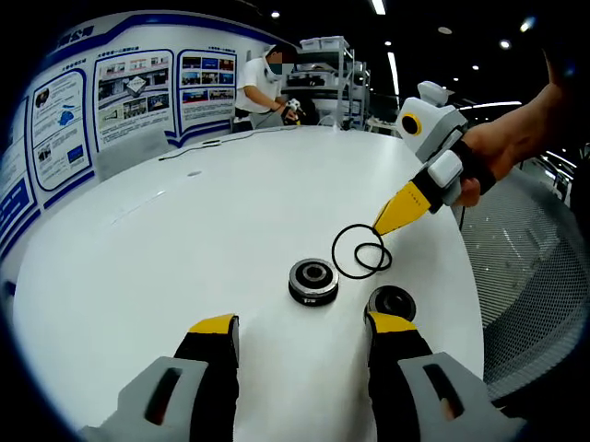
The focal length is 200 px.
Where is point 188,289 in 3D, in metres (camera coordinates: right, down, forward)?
(-0.108, 0.062, 0.162)

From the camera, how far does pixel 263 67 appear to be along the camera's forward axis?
1150 millimetres

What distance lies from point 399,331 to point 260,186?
34.2 cm

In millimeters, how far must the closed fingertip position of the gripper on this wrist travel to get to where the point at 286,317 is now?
37

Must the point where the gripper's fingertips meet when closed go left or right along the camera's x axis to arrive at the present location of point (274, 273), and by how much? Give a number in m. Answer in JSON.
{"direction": "left", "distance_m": 0.028}

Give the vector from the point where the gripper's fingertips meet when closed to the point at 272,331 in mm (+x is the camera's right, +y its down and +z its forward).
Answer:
(-24, 23, 19)

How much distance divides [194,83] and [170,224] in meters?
2.424

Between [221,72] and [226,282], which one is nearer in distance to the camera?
[226,282]

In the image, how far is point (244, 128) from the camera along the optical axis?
1.498m

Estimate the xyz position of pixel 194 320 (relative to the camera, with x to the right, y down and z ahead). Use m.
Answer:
(-0.088, 0.080, 0.135)

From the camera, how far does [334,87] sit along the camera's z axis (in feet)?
6.375

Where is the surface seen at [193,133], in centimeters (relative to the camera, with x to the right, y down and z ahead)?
(-131.0, -114.6, 196.7)

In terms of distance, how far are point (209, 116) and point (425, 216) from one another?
2.650m

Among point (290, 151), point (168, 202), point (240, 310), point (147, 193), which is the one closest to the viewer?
point (240, 310)

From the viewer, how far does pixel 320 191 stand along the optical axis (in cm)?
34.8

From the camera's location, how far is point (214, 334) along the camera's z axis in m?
0.083

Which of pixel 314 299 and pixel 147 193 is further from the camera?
pixel 147 193

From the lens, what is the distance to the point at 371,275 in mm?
184

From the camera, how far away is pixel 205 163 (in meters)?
0.538

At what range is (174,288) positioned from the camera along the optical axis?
0.526 feet

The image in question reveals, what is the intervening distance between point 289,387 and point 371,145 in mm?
980

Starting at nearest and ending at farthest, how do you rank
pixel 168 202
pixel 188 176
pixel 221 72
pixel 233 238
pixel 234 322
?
1. pixel 234 322
2. pixel 233 238
3. pixel 168 202
4. pixel 188 176
5. pixel 221 72

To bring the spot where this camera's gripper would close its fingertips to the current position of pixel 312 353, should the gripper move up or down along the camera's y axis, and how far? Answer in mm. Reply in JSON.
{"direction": "down", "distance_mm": 33}

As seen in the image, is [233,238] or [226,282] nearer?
[226,282]

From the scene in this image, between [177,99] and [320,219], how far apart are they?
93.70 inches

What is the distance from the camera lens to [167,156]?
0.736 m

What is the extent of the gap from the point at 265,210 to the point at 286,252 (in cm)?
10.0
